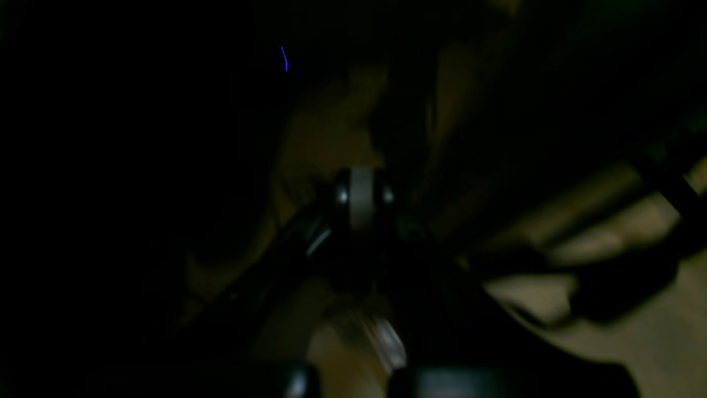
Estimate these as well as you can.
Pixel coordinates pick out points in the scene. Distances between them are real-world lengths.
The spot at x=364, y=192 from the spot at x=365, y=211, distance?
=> Looks like 0.7 centimetres.
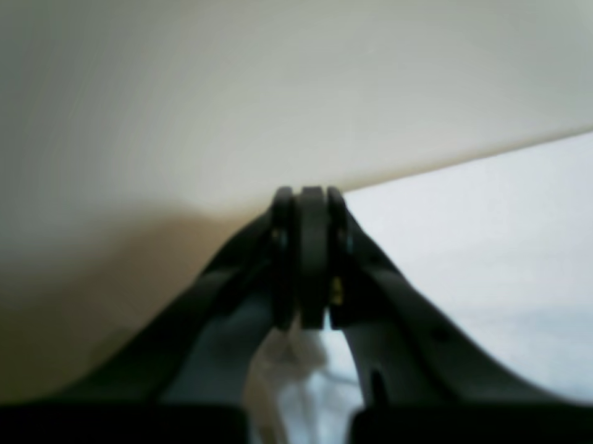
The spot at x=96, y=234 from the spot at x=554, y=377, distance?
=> Looks like 25.0 centimetres.
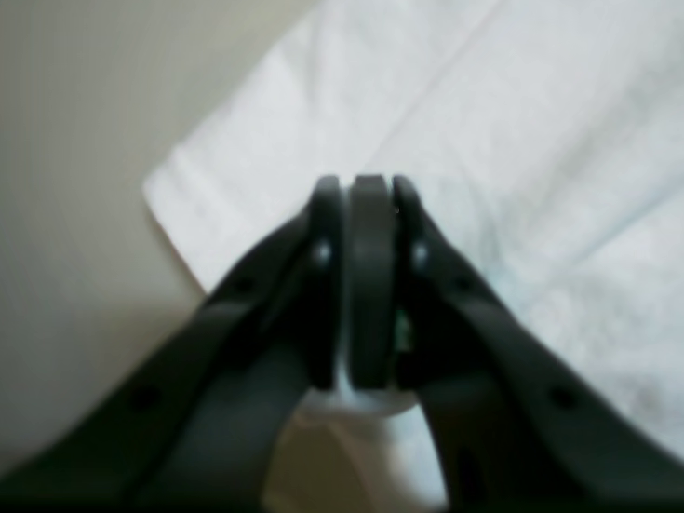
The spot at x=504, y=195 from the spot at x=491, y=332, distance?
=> Looks like 8.3 centimetres.
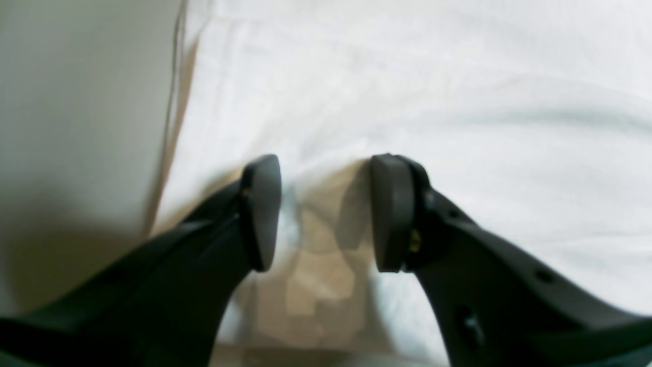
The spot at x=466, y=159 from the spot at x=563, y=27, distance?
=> Looks like 7.6 centimetres.
